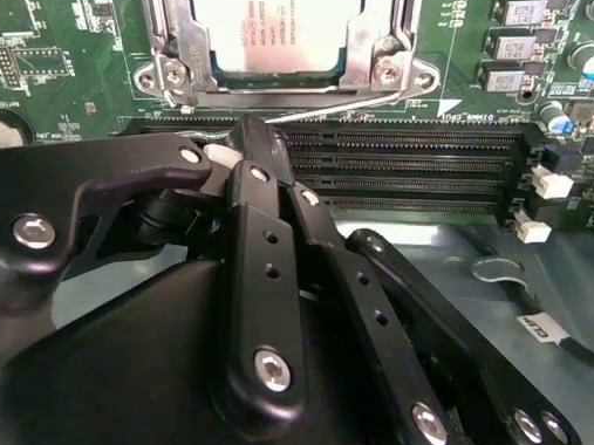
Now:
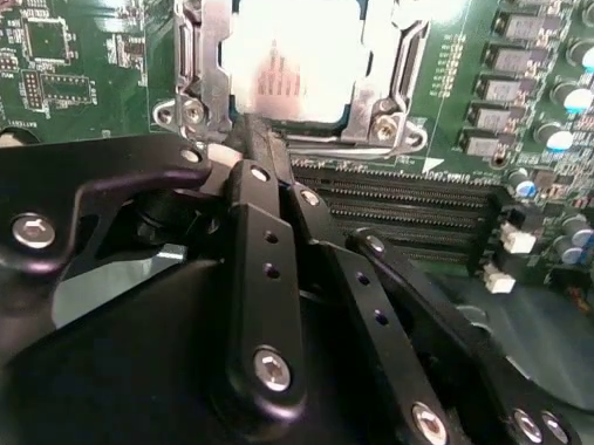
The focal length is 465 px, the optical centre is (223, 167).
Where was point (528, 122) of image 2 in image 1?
[561, 46]
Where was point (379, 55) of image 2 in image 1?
out of view
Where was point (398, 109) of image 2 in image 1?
[402, 47]
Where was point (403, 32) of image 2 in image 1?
out of view
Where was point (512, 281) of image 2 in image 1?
[547, 229]
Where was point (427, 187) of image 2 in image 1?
[444, 133]
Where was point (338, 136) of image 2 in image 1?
[336, 85]
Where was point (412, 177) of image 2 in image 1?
[427, 122]
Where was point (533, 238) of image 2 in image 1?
[571, 180]
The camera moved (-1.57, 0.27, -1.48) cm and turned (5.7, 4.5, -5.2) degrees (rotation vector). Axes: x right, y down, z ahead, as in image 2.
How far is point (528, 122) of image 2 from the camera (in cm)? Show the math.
In image 1: (561, 46)
Lens distortion: small
Corrected for the turn = (561, 46) rotated by (-5.7, -4.5, 5.2) degrees = (510, 126)
Shift in x = 510 - 528 = -18 px
Pixels from centre = 510 - 223 = 287 px
Depth = (focal length · move right - pixels from centre · move ahead) / shift = (465 · (-1.57) - 287 · (-1.48)) / (-18) = (-730.05 - (-424.76)) / (-18) = -305.29 / (-18) = 17.0 cm
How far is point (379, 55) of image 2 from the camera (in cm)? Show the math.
In image 1: out of view, so can't triangulate
Depth ≈ 15.3 cm
